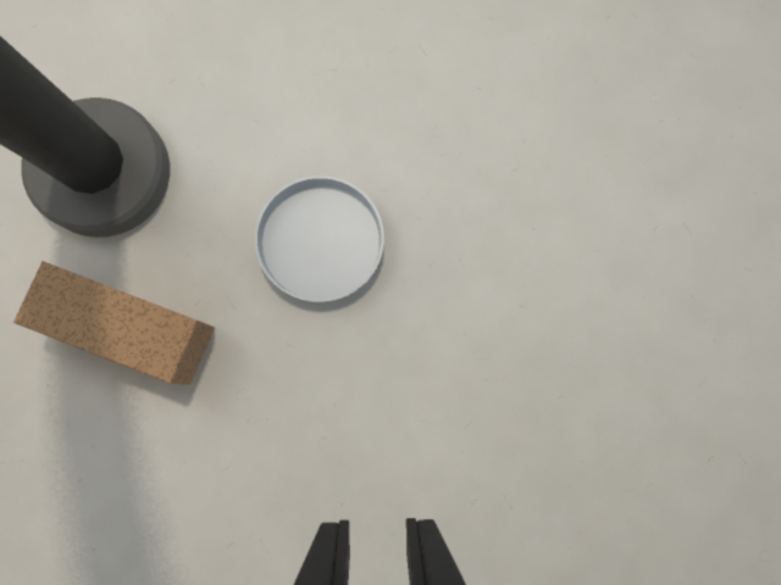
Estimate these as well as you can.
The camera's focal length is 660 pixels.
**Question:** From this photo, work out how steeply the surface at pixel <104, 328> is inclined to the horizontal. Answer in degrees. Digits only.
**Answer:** 0

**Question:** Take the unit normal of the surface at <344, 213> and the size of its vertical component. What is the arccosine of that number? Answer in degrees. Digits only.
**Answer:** 0

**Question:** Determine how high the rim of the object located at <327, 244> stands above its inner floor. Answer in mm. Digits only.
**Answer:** 12

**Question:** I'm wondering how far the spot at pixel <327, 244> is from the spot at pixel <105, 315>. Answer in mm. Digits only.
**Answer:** 142

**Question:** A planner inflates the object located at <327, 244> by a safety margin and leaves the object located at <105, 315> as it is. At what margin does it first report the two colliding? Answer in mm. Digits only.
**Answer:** 47

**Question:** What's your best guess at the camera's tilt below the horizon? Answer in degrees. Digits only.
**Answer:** 81

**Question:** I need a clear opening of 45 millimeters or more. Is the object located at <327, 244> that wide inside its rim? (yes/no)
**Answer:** yes

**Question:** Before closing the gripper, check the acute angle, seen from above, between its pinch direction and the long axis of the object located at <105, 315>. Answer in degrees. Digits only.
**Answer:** 22

